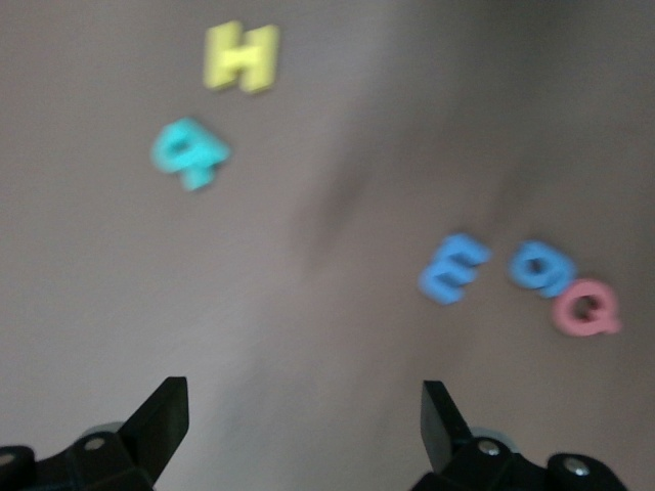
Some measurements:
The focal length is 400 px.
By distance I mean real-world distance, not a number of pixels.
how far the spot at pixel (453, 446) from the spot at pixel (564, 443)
around 187 mm

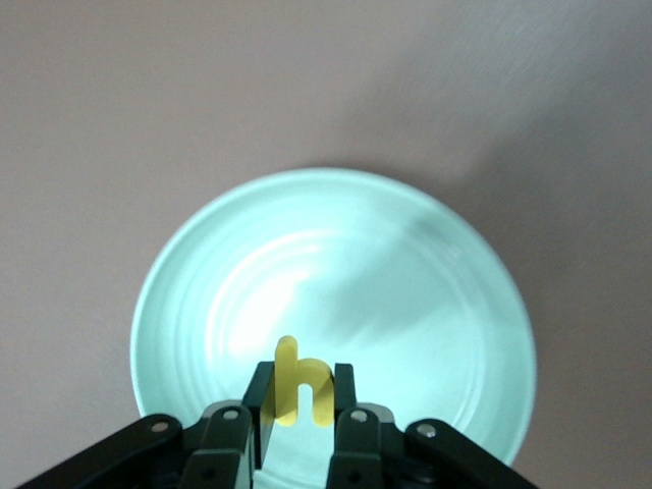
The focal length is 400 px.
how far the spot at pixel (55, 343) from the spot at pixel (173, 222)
around 109 mm

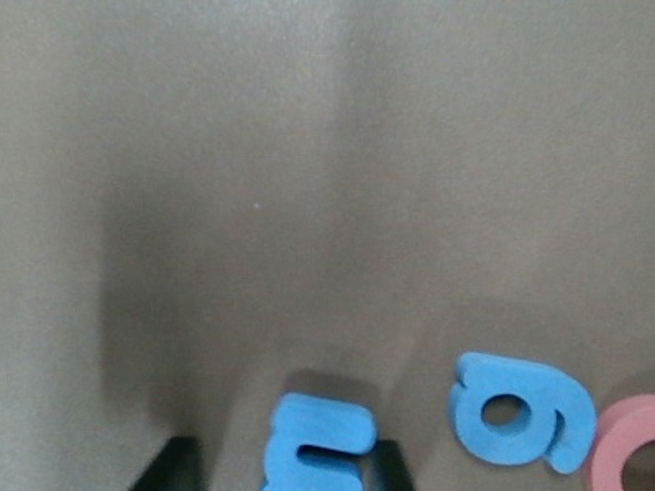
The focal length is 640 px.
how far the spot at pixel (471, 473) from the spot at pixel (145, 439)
around 79 mm

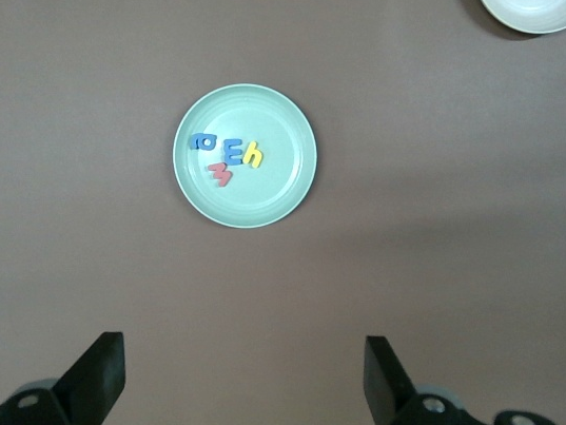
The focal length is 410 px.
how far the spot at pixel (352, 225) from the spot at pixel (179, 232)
around 258 mm

